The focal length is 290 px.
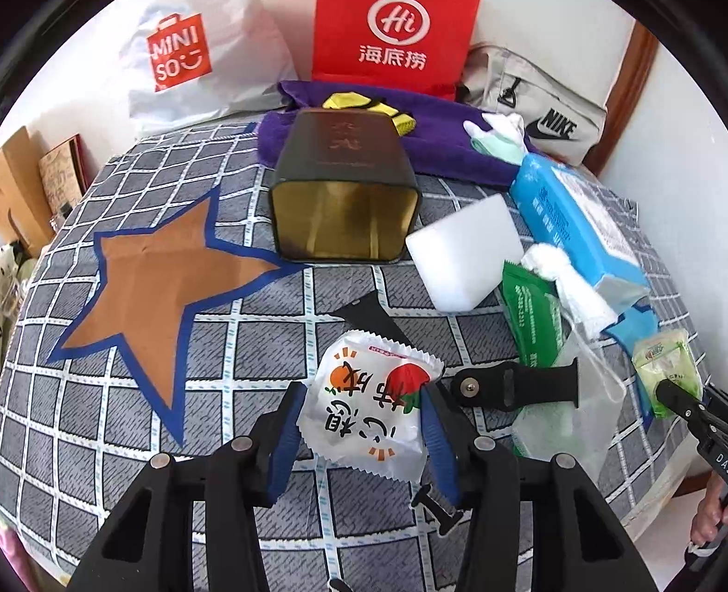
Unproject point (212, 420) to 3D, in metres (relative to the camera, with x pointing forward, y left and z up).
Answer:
(0.114, 0.073, -0.058)

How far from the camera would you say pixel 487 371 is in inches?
5.57

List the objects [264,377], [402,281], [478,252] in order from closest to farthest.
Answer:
1. [264,377]
2. [478,252]
3. [402,281]

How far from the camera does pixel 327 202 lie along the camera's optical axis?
0.142 metres

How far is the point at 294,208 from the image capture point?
0.143 meters

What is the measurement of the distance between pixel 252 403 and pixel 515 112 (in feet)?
1.759

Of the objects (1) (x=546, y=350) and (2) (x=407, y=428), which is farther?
(1) (x=546, y=350)

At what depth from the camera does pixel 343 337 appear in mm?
132

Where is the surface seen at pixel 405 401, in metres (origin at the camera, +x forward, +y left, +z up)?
(0.116, -0.018, -0.045)

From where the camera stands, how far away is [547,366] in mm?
146

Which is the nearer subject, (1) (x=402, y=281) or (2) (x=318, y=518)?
(2) (x=318, y=518)

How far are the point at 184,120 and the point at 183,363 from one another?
0.353 metres

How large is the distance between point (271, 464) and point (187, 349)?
0.325ft

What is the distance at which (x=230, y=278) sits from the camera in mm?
162

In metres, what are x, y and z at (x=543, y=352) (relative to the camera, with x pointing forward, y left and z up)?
(0.149, -0.111, -0.033)

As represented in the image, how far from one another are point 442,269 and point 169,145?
0.344 metres

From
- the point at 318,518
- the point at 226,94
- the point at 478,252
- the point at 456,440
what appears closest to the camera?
the point at 456,440

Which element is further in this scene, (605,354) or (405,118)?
(405,118)

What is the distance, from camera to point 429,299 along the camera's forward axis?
0.173 m

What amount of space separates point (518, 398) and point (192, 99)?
1.481 feet

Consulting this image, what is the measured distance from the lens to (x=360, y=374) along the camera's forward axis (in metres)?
0.121

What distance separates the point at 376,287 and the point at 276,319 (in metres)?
0.062

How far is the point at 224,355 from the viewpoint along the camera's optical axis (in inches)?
5.24
